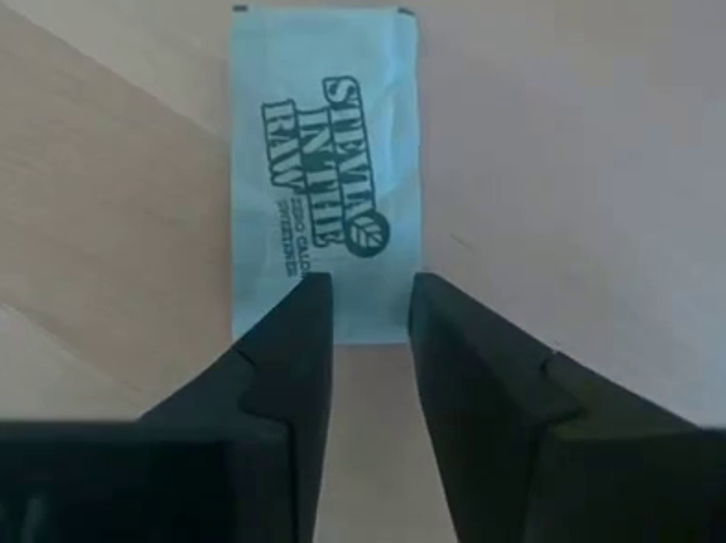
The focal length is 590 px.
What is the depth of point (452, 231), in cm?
10.5
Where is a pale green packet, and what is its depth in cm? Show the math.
Location: (321, 61)
Edge pixels: (231, 175), (419, 175)
Apparent size = 419 - 231 = 188 px
Physical size ≈ 3.4 cm
Distance from the camera = focal length * physical size / apparent size = 590 * 3.4 / 188 = 10.7 cm
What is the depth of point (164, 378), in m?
0.11
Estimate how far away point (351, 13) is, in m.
0.11
